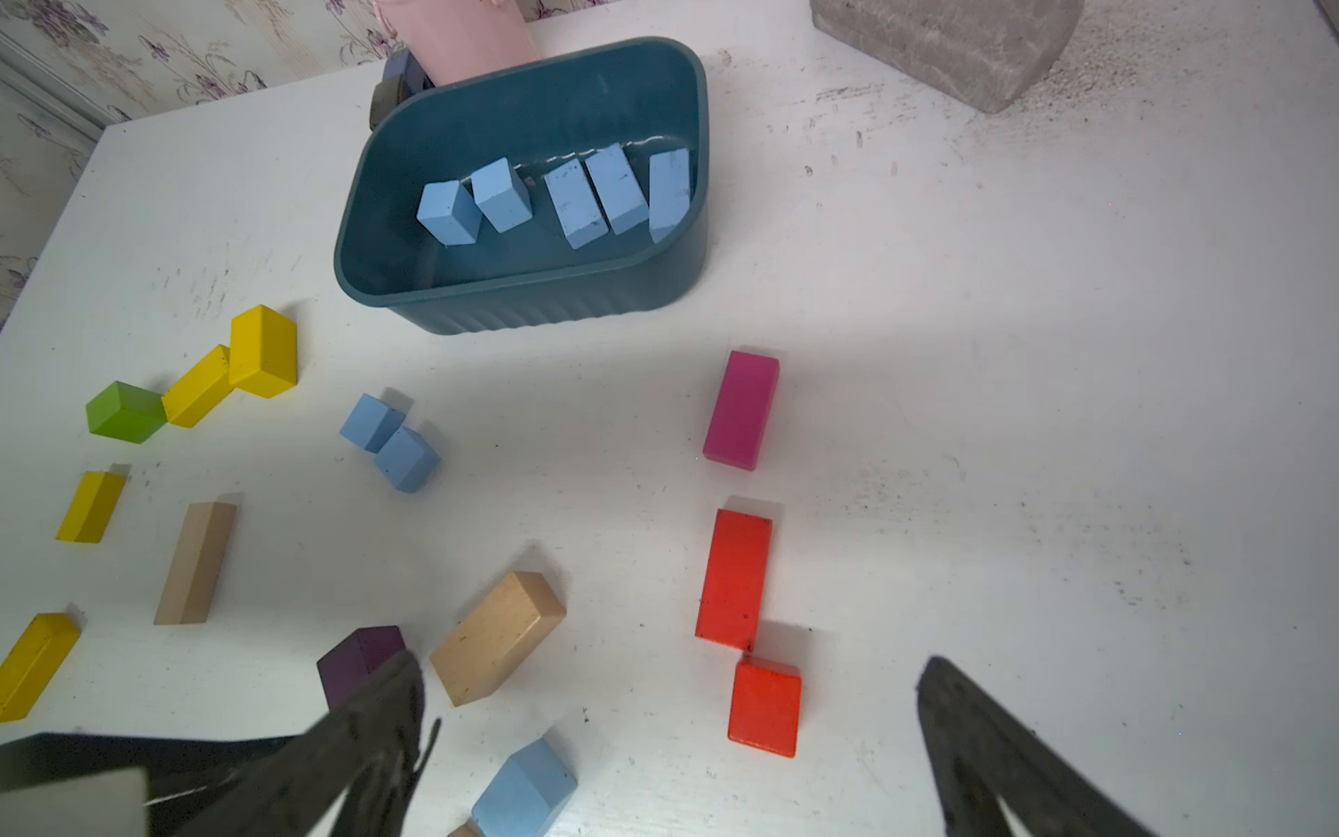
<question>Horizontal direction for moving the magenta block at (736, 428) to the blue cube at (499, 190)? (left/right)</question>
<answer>left</answer>
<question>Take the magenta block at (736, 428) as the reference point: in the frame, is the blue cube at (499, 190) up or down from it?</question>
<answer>up</answer>
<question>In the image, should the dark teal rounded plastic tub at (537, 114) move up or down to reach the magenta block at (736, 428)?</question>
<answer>down</answer>
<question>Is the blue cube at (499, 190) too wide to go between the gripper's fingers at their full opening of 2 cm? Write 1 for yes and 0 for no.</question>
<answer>1</answer>
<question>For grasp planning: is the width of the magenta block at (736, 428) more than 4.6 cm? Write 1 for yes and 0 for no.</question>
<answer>0</answer>
